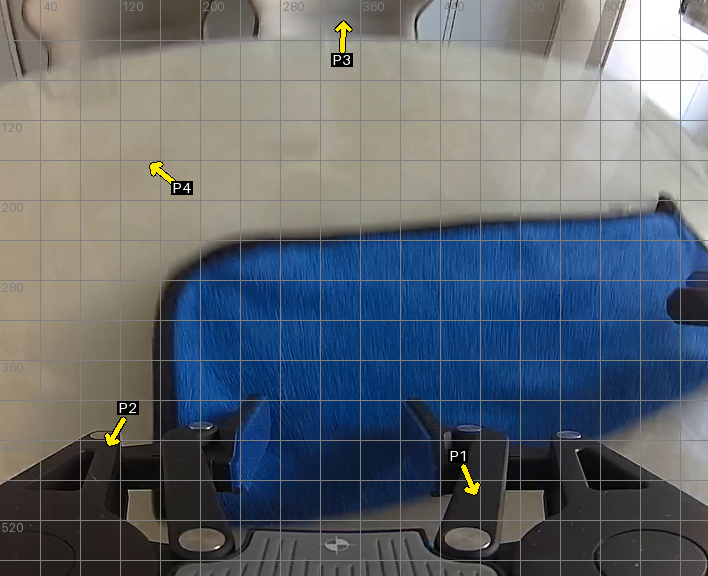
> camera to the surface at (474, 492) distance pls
The depth of the surface at (474, 492) is 73 mm.
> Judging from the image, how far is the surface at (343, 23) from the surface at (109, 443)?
The surface at (109, 443) lies at a distance from the surface at (343, 23) of about 1078 mm.
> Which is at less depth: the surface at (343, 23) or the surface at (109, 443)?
In the depth comparison of the surface at (343, 23) and the surface at (109, 443), the closer one is the surface at (109, 443).
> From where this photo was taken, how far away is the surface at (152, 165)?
The surface at (152, 165) appears at a camera distance of 275 mm.
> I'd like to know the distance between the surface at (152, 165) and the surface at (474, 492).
Taking depth into account, the surface at (152, 165) and the surface at (474, 492) are 283 mm apart.
